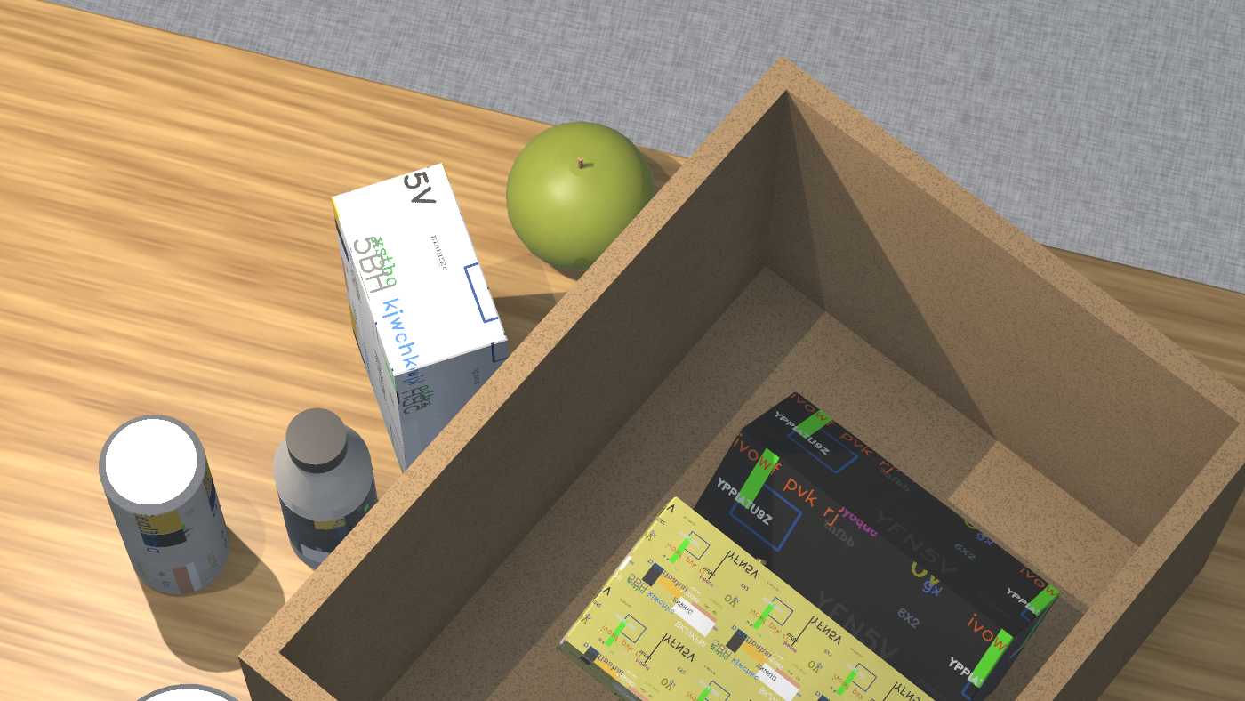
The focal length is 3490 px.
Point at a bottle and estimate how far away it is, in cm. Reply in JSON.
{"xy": [322, 483], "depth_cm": 173.8}
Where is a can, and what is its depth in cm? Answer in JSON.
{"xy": [164, 503], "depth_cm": 171.4}
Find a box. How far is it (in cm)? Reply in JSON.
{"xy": [417, 303], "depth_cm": 170.8}
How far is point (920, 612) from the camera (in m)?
1.752
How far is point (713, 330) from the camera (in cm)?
189.3
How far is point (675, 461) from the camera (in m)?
1.864
